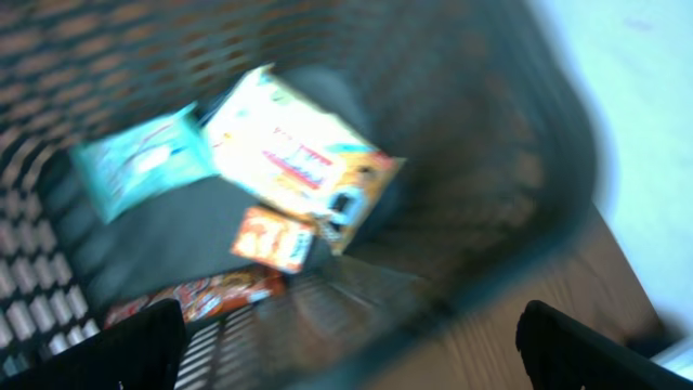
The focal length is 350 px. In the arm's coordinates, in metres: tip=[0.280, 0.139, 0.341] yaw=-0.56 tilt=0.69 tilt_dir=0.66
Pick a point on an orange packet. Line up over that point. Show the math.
Orange packet: pixel (275, 237)
Spot straight below the gripper: (271, 275)
Offset right in the picture ≈ 0.002 m
Offset up in the picture ≈ 0.039 m
Picture right, in the arm's axes = (cos(yaw), sin(yaw)) = (cos(-0.56), sin(-0.56)) = (0.847, -0.531)
Picture up, in the arm's axes = (-sin(yaw), cos(yaw)) = (0.531, 0.847)
Move = offset right × picture right + offset up × picture up = 0.002 × (0.847, -0.531) + 0.039 × (0.531, 0.847) = (0.022, 0.032) m
Target = tip + move = (0.280, 0.139) + (0.022, 0.032) = (0.302, 0.171) m
Distance to move = √(0.022² + 0.032²) = 0.039 m
Already lined up (within 0.02 m)? 0.039 ≥ 0.02, so no
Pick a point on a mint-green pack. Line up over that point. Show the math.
Mint-green pack: pixel (147, 160)
Spot straight below the gripper: (271, 275)
Offset right in the picture ≈ -0.131 m
Offset up in the picture ≈ 0.115 m
Picture right, in the arm's axes = (cos(yaw), sin(yaw)) = (cos(-0.56), sin(-0.56)) = (0.847, -0.531)
Picture up, in the arm's axes = (-sin(yaw), cos(yaw)) = (0.531, 0.847)
Move = offset right × picture right + offset up × picture up = -0.131 × (0.847, -0.531) + 0.115 × (0.531, 0.847) = (-0.050, 0.167) m
Target = tip + move = (0.280, 0.139) + (-0.050, 0.167) = (0.230, 0.306) m
Distance to move = √((-0.050)² + 0.167²) = 0.174 m
Already lined up (within 0.02 m)? 0.174 ≥ 0.02, so no
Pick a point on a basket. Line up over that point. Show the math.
Basket: pixel (434, 70)
Spot straight below the gripper: (271, 275)
Offset right in the picture ≈ 0.128 m
Offset up in the picture ≈ 0.187 m
Picture right, in the arm's axes = (cos(yaw), sin(yaw)) = (cos(-0.56), sin(-0.56)) = (0.847, -0.531)
Picture up, in the arm's axes = (-sin(yaw), cos(yaw)) = (0.531, 0.847)
Move = offset right × picture right + offset up × picture up = 0.128 × (0.847, -0.531) + 0.187 × (0.531, 0.847) = (0.208, 0.090) m
Target = tip + move = (0.280, 0.139) + (0.208, 0.090) = (0.488, 0.229) m
Distance to move = √(0.208² + 0.090²) = 0.227 m
Already lined up (within 0.02 m)? 0.227 ≥ 0.02, so no
